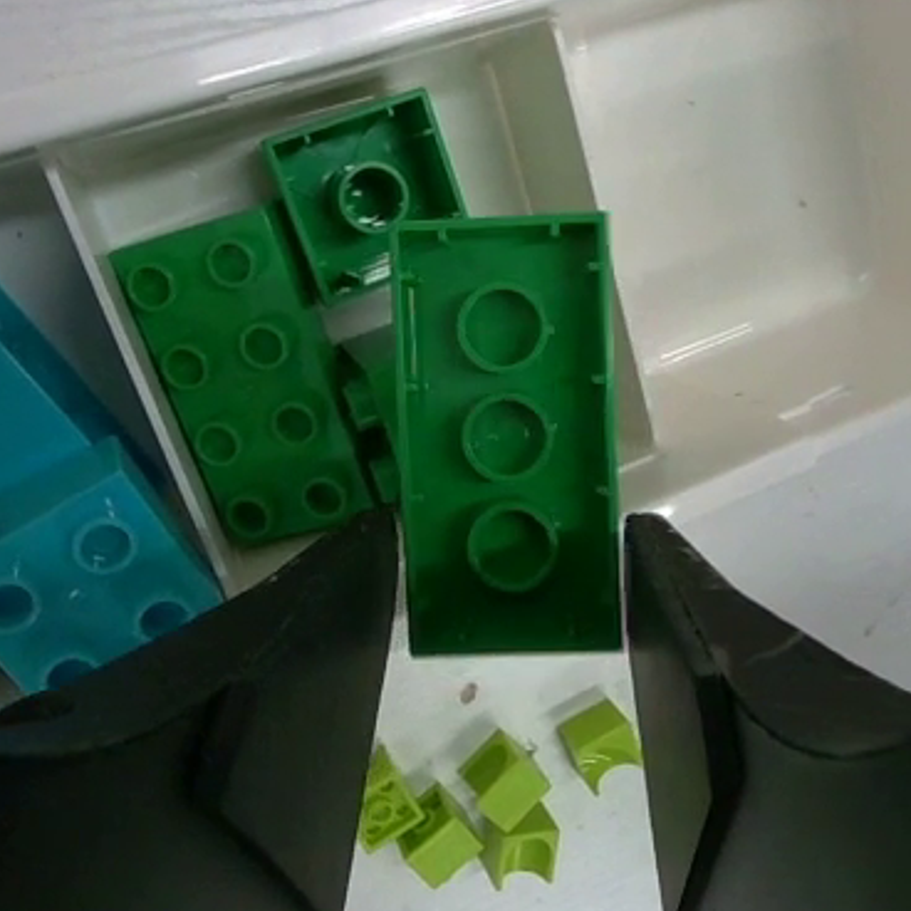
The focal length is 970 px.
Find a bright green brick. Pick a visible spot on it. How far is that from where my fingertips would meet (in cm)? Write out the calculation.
Where the fingertips would meet: at (522, 533), depth ≈ 14.9 cm
Bright green brick: at (508, 783), depth ≈ 23.5 cm
Forward = object depth - fingertip depth = 23.5 - 14.9 = 8.6 cm
Right of the fingertips ≈ -0.7 cm
Down from the fingertips ≈ 7.0 cm
Total distance = sqrt(forward^2 + right^2 + down^2) = sqrt(8.6^2 + (-0.7)^2 + 7.0^2) = 11.1 cm
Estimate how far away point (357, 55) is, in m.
0.141
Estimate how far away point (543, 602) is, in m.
0.147
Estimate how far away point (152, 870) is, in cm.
6.2
